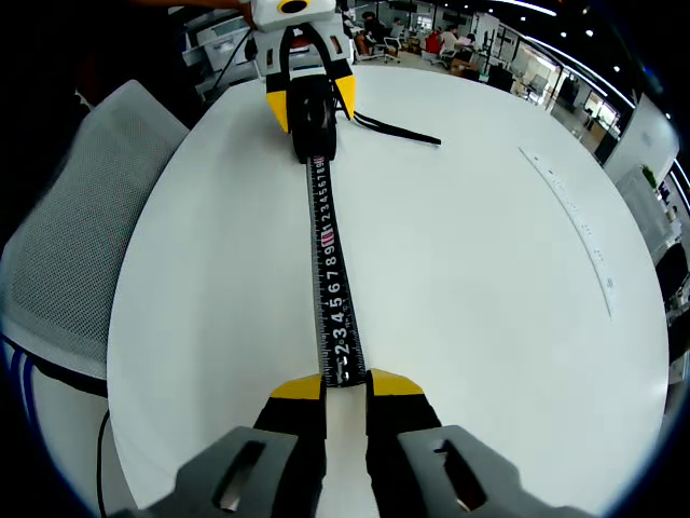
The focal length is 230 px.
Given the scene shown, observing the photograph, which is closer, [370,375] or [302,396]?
[302,396]

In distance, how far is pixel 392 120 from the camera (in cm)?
27.2

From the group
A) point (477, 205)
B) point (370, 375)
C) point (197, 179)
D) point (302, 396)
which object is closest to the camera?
point (302, 396)

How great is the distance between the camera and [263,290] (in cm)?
15.6

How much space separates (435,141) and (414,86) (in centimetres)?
27.3

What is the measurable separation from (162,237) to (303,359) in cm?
19.7

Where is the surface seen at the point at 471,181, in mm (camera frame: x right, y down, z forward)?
(136, -94, 214)

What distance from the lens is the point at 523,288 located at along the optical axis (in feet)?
0.512

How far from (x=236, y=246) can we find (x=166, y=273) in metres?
0.080

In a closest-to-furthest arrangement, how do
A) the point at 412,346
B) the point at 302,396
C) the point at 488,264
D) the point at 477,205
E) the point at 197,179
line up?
the point at 302,396 → the point at 412,346 → the point at 488,264 → the point at 477,205 → the point at 197,179

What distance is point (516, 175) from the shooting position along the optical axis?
0.755 feet

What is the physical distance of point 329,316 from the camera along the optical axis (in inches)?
5.19

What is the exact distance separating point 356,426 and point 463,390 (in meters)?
0.074

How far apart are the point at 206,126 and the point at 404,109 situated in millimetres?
351

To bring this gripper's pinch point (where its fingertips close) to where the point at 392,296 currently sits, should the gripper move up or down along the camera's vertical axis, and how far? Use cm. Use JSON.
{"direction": "up", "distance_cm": 4.1}

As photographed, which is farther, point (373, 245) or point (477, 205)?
point (477, 205)

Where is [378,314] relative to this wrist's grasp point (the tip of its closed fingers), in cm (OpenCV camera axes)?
(1.6, -3.0, 2.4)

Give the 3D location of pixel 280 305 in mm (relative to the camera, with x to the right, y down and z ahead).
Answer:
(-47, 27, 151)

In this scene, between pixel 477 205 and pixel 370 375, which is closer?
pixel 370 375

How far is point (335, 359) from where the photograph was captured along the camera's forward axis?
0.117 meters

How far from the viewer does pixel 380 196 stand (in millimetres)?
198

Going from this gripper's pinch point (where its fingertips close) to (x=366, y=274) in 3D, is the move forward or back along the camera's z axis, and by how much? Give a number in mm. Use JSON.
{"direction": "forward", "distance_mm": 37}

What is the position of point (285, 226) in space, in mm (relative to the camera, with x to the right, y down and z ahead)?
(-53, -34, 183)

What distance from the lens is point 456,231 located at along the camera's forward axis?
18.1 cm

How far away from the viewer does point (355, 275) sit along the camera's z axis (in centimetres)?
16.2

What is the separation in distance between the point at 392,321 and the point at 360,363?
0.042 metres

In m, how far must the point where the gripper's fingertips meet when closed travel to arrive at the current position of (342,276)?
0.060
